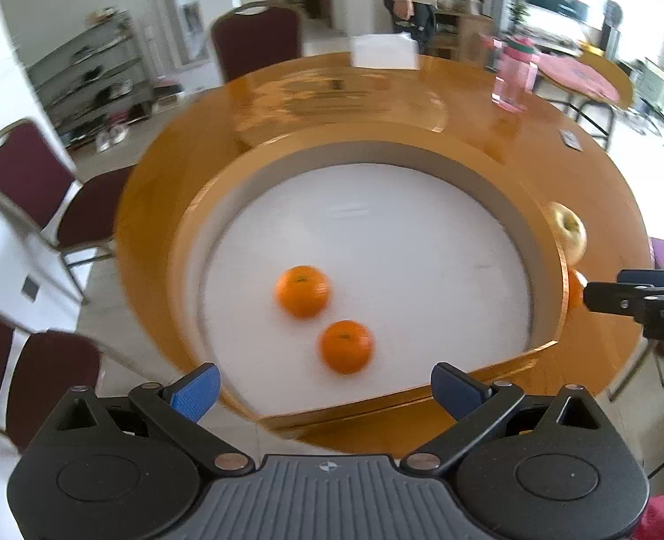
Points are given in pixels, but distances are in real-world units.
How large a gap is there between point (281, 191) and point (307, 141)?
73mm

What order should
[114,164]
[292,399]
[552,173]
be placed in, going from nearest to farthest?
1. [292,399]
2. [552,173]
3. [114,164]

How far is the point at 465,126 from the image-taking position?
21.09 inches

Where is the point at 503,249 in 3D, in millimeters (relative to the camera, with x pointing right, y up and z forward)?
(197, 25, 342)

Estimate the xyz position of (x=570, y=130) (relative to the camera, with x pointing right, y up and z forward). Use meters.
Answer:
(0.545, 0.330, 0.556)

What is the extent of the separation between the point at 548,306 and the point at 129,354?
1.379m

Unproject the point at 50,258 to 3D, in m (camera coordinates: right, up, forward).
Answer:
(-1.269, 0.071, 1.072)

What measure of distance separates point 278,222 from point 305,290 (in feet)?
0.422

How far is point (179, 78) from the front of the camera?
2421 mm

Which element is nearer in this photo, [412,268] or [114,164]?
[412,268]

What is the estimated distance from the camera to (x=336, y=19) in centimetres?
339.3

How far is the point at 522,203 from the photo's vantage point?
0.313 meters

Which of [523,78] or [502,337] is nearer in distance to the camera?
[502,337]

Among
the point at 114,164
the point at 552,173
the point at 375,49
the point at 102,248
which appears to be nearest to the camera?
the point at 552,173

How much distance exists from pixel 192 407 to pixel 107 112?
341.9 centimetres

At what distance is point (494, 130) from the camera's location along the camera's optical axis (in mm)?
531

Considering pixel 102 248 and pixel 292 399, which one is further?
pixel 102 248

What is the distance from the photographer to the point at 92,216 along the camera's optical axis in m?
0.981

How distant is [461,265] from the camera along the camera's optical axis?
0.334 m

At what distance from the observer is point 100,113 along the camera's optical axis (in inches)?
90.22

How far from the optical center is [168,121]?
2.286 m

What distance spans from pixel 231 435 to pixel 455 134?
1.050 metres

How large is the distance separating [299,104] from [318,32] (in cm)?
417.2
